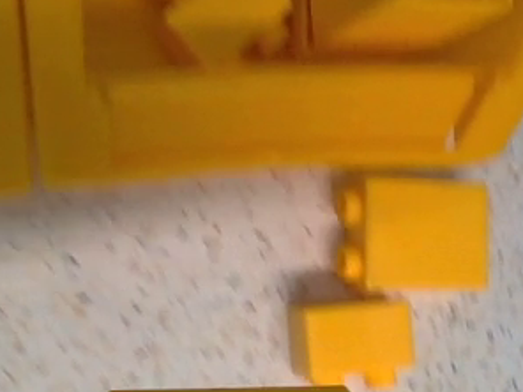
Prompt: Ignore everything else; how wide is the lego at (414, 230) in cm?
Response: 4.2 centimetres, roughly.

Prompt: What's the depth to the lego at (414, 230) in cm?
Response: I'd say 19.3 centimetres.

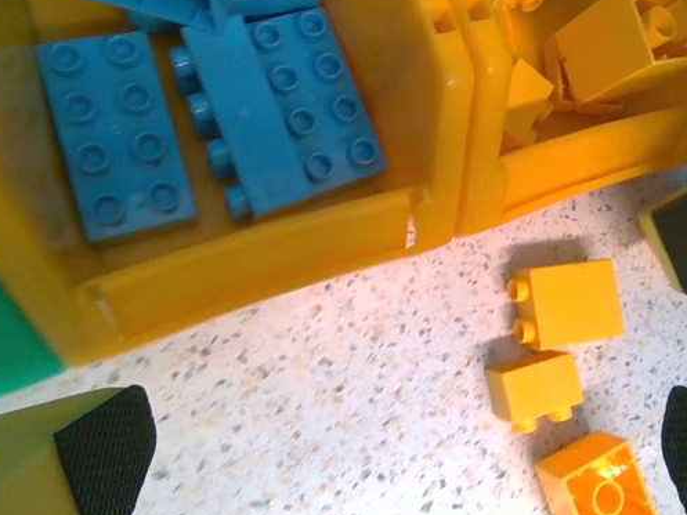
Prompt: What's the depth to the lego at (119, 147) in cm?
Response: I'd say 16.3 centimetres.

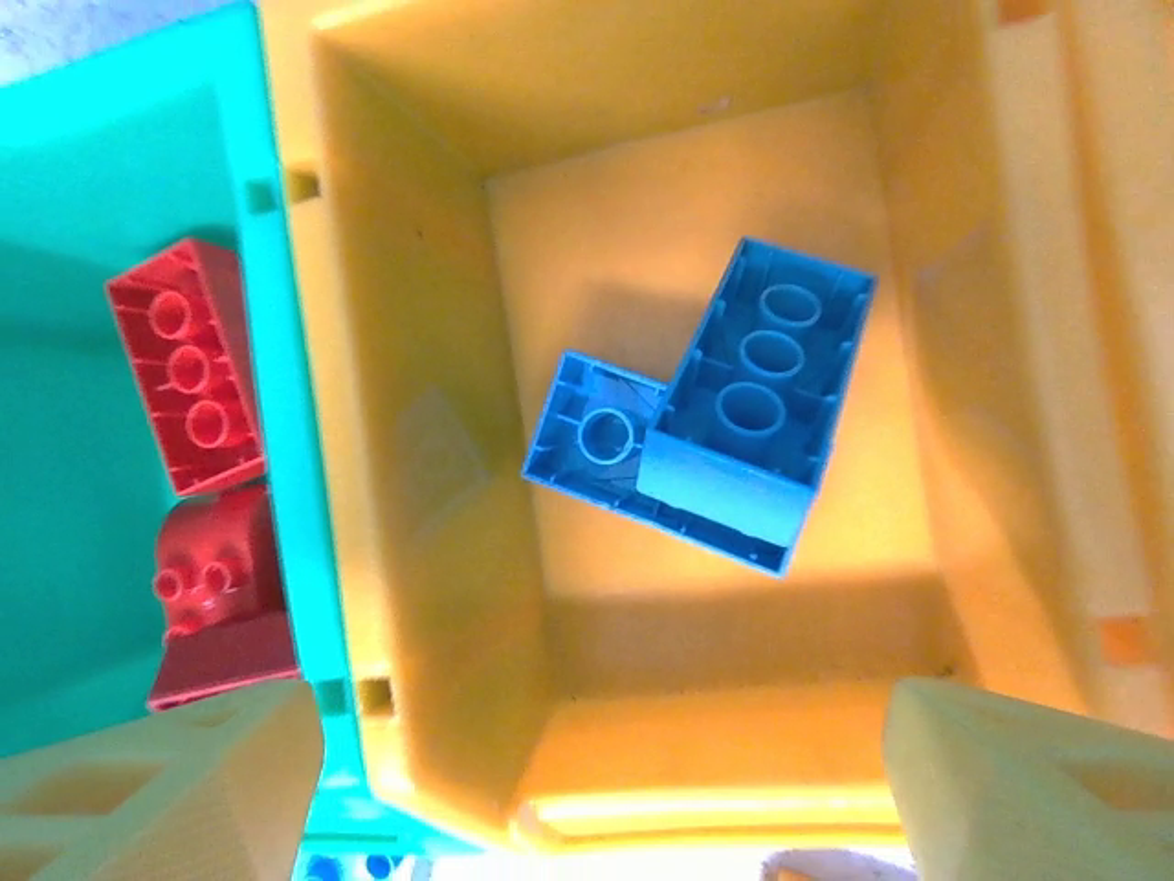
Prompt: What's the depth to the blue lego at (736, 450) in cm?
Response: I'd say 13.0 centimetres.

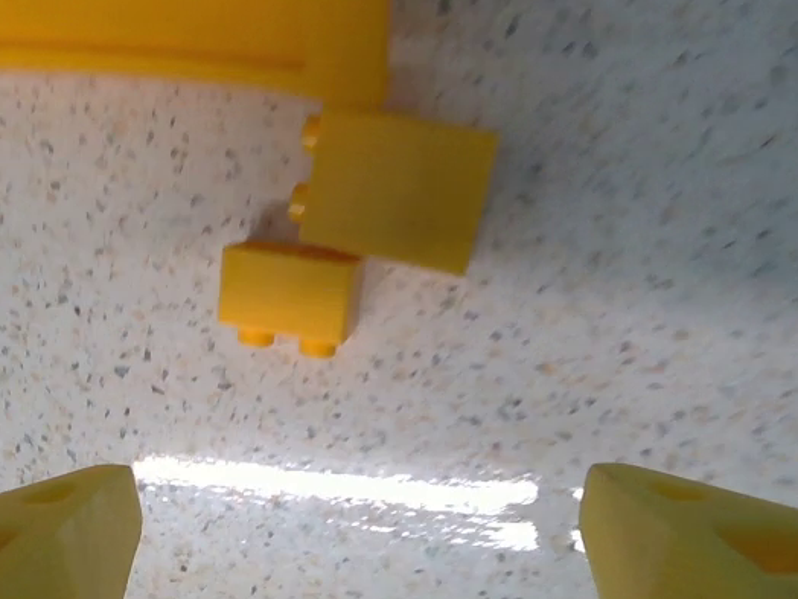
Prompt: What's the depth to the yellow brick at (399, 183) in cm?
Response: I'd say 12.9 centimetres.

